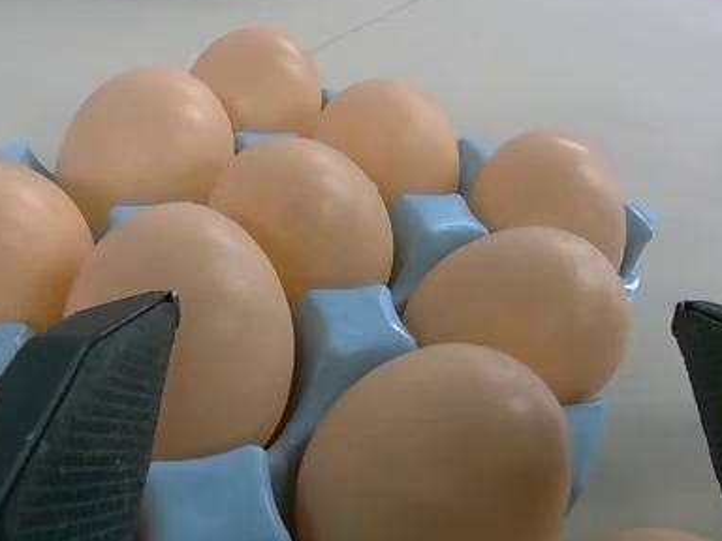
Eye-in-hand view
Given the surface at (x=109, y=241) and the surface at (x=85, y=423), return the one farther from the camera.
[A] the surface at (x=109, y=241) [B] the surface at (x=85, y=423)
[A] the surface at (x=109, y=241)
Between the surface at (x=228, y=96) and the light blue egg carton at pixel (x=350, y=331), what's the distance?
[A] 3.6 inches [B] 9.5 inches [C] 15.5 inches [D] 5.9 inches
[A] 3.6 inches
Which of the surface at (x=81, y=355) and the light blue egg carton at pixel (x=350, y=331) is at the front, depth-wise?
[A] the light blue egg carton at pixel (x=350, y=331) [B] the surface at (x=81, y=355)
[B] the surface at (x=81, y=355)
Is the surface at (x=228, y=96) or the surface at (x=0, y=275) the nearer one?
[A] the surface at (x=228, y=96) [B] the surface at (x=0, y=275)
[B] the surface at (x=0, y=275)
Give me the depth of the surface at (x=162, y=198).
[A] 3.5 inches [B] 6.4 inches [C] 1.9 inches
[B] 6.4 inches
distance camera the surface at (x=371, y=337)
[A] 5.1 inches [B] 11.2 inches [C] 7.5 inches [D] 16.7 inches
[A] 5.1 inches
